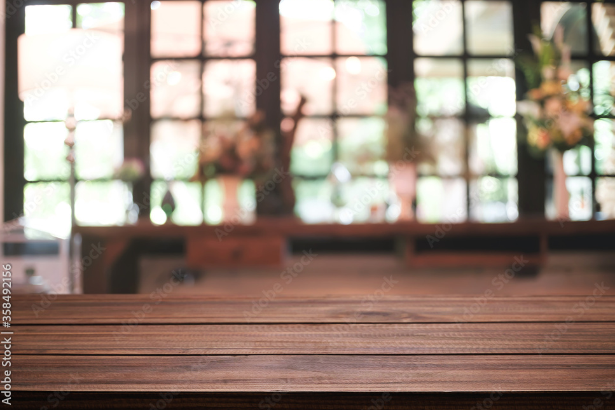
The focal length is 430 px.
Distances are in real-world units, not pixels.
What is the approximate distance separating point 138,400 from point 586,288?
3.06m

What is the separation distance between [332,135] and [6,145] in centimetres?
229

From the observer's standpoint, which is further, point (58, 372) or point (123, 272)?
point (123, 272)

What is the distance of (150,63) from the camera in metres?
3.06

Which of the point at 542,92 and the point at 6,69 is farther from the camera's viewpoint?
the point at 6,69

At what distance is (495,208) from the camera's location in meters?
3.06

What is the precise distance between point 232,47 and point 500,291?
2375mm

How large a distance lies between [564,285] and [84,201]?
129 inches

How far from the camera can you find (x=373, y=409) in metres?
0.42

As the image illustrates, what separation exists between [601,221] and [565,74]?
928 mm

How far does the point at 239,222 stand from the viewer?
2.39 m

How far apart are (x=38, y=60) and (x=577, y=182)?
11.0 ft

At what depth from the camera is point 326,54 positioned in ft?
9.89

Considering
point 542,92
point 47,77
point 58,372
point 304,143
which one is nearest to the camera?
point 58,372

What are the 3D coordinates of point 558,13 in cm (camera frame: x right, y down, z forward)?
(174, -133, 299)

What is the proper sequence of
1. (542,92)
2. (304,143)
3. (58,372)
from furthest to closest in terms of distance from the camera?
(304,143), (542,92), (58,372)

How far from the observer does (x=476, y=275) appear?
109 inches

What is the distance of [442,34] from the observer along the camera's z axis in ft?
9.97

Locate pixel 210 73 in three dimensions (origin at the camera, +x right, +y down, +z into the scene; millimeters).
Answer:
(-681, -928, 3060)

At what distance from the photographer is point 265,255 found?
2316mm

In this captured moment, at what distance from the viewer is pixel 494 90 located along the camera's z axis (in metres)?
3.02

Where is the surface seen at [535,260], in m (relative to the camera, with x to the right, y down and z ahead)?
(1.23, 0.30, 2.33)

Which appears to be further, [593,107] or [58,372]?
[593,107]
